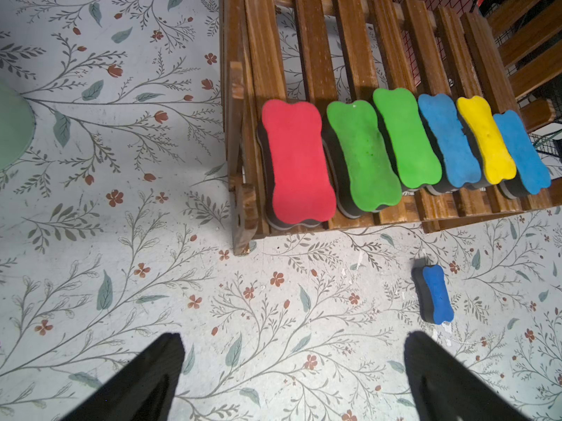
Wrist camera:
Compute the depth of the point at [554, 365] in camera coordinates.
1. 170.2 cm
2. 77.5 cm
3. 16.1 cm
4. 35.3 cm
4.
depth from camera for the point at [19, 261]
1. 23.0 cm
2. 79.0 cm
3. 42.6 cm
1.
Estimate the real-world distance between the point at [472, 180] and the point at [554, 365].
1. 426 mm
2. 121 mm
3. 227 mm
1.
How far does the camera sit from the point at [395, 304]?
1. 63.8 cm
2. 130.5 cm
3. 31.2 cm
3.
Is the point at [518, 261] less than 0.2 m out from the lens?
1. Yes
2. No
2.
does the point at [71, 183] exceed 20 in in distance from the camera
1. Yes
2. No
2.
